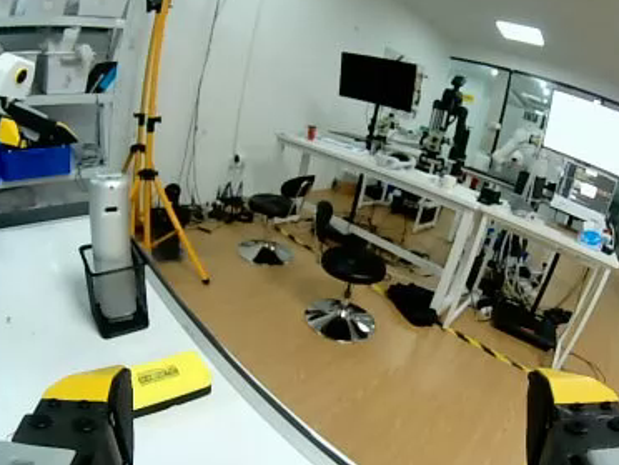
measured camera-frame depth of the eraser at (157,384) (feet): 1.0
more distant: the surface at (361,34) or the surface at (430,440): surface at (361,34)
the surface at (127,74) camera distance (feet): 6.6
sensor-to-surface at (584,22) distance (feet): 7.6
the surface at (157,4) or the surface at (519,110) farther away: surface at (519,110)
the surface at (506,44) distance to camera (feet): 13.4
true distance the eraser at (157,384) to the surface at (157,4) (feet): 7.0
